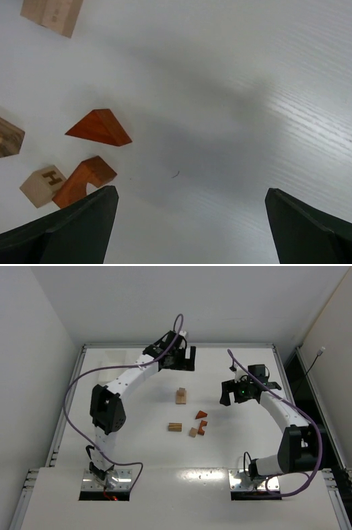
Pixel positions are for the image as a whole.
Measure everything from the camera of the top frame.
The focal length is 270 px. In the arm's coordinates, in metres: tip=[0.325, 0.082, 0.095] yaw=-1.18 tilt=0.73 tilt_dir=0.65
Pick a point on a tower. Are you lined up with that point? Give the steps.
Tower: pixel (51, 9)
Spot straight below the gripper: (215, 162)
Offset right in the image ≈ -0.155 m
Offset up in the image ≈ 0.144 m
Image right, in the arm's axes = (cos(yaw), sin(yaw)) = (cos(-1.18), sin(-1.18)) = (0.381, -0.925)
Image up, in the arm's axes = (-sin(yaw), cos(yaw)) = (0.925, 0.381)
Move = offset right × image right + offset up × image up = -0.155 × (0.381, -0.925) + 0.144 × (0.925, 0.381) = (0.074, 0.198) m
Goal = tip + move = (0.325, 0.082) + (0.074, 0.198) = (0.399, 0.280) m
Distance to move = √(0.074² + 0.198²) = 0.211 m
Lined up (within 0.02 m)? 0.211 ≥ 0.02, so no
